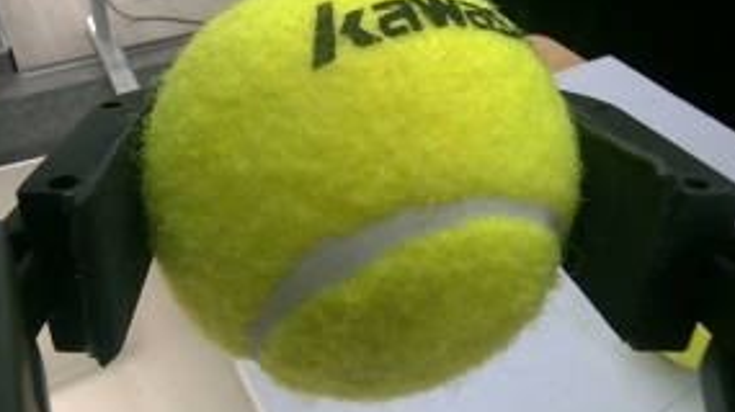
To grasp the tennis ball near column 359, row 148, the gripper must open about 6.8 centimeters.
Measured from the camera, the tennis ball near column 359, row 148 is 7.2 centimeters away.
